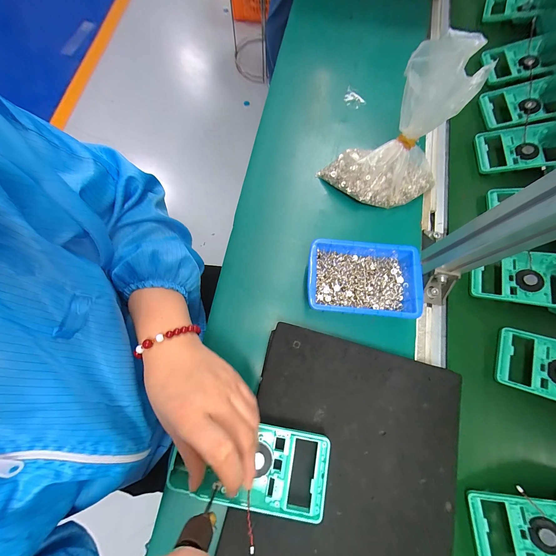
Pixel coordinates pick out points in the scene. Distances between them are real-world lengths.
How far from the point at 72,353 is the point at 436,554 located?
0.424 m

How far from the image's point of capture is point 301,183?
16.78 inches

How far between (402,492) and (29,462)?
36.4 centimetres

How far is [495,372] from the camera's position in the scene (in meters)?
0.347

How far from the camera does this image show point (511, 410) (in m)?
0.341

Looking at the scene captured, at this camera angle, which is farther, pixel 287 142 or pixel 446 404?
pixel 287 142

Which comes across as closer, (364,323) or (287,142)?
(364,323)

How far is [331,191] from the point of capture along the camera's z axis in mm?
413

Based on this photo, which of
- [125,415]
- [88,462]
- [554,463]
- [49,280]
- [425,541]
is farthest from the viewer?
[554,463]

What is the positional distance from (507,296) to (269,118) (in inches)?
18.67

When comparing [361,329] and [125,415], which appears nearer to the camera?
[125,415]

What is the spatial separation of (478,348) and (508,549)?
0.777ft

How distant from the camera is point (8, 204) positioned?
0.155m

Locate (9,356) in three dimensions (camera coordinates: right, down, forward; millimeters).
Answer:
(-199, 58, 183)

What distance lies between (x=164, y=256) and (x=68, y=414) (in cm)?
16.2

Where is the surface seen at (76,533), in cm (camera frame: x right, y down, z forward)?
(-19.8, 25.1, 24.3)

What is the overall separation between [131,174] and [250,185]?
187 millimetres

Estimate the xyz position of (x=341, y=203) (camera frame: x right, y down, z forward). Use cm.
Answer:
(10.4, -12.2, 40.1)

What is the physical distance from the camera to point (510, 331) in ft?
1.169

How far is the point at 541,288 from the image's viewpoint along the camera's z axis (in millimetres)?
366

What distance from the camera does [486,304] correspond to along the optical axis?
0.372 metres

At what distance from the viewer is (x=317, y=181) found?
42.2cm

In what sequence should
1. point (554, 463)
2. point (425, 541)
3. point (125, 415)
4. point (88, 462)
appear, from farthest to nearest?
point (554, 463) > point (425, 541) > point (125, 415) > point (88, 462)
